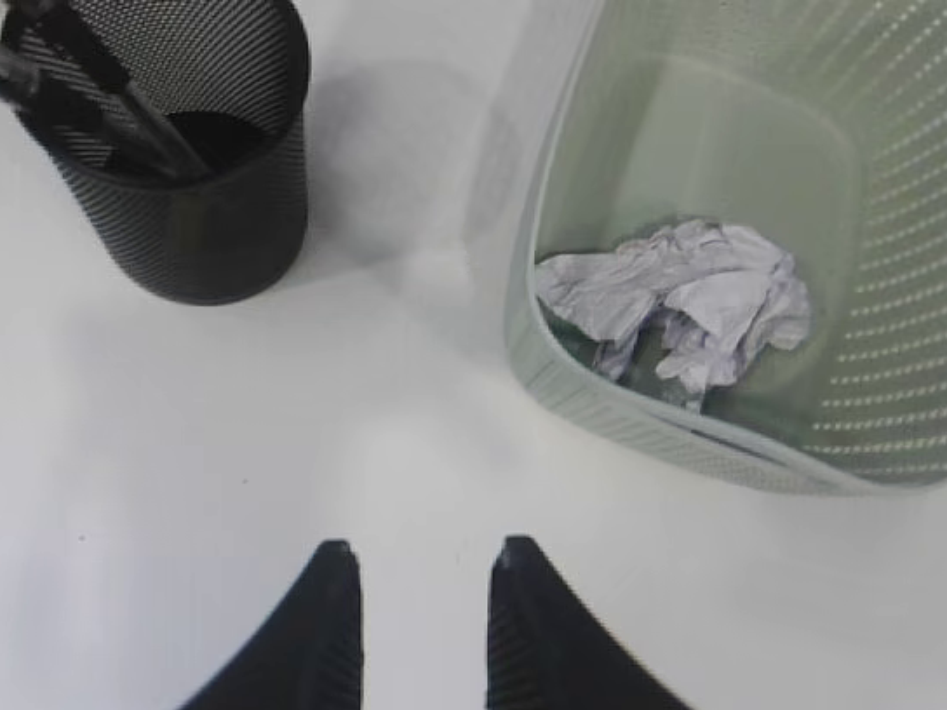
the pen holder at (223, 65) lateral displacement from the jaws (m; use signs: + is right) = -0.064
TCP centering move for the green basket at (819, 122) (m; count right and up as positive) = 0.177, 0.022
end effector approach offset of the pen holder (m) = 0.216
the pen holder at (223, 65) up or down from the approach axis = up
